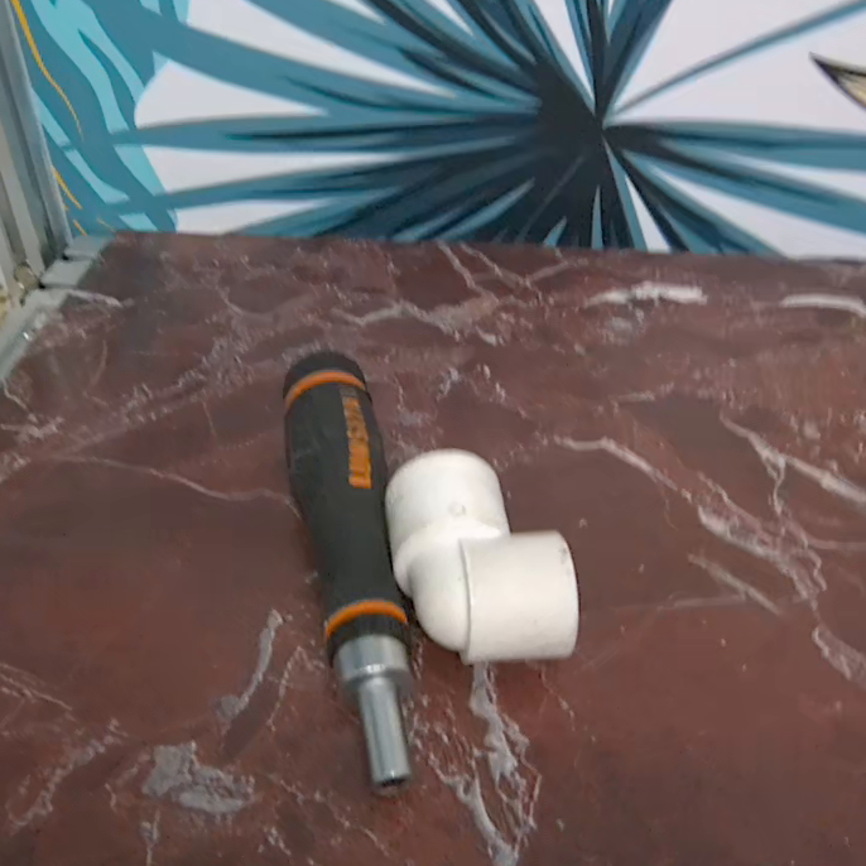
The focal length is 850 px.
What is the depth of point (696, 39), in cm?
39.1
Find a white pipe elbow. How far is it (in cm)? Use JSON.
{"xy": [492, 587], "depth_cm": 23.7}
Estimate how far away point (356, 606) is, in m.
0.24
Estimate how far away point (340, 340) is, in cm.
38.3
